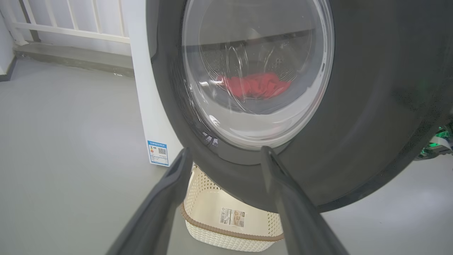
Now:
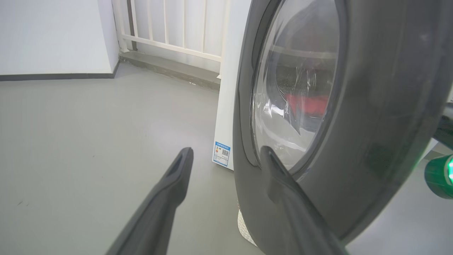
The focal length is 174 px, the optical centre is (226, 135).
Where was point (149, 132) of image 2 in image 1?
[65, 143]
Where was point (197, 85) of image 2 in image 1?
[125, 77]
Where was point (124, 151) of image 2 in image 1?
[30, 173]
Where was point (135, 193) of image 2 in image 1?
[52, 224]
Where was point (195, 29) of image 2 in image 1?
[109, 9]
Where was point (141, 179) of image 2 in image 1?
[58, 205]
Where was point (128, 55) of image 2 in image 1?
[29, 49]
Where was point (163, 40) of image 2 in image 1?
[71, 26]
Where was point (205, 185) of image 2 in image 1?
[144, 192]
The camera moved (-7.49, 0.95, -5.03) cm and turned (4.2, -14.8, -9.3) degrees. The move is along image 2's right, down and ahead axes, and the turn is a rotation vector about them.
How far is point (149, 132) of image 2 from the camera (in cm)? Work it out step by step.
Same point in image 1: (65, 143)
Lens distortion: too large to triangulate
Depth: about 90.9 cm
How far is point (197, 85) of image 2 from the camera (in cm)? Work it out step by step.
Same point in image 1: (125, 77)
Lens distortion: small
With the camera's turn undone = (125, 77) rotated by (-4.2, 14.8, 9.3) degrees = (188, 85)
Disparity in x = 188 - 197 = -9 px, too small to triangulate
Depth: about 149.4 cm
